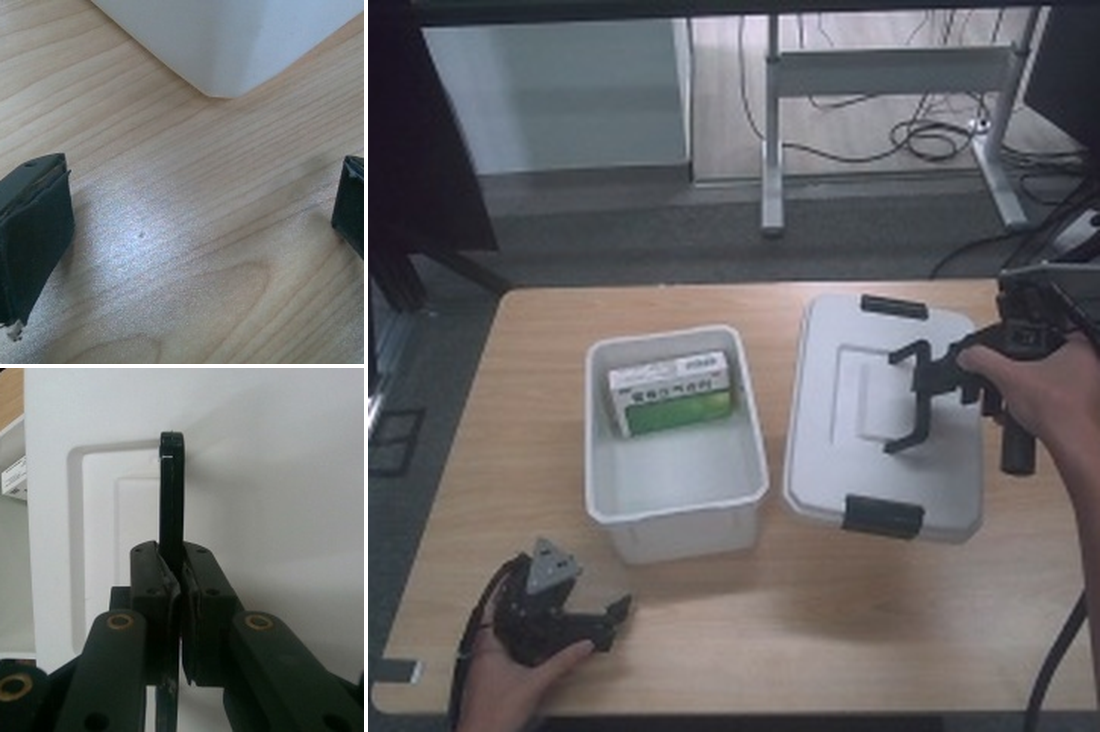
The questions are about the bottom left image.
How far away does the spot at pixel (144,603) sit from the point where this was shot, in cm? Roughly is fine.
The distance between the lens and the spot at pixel (144,603) is 8 centimeters.

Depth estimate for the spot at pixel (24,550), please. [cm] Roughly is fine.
The depth of the spot at pixel (24,550) is 40 centimeters.

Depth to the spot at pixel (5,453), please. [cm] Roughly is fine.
From the lens, the spot at pixel (5,453) is about 36 centimeters away.

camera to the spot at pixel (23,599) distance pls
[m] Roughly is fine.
The spot at pixel (23,599) is at a depth of 0.39 meters.

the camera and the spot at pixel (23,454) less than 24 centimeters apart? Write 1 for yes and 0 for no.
0

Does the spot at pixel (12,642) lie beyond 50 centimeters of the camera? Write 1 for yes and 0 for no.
0

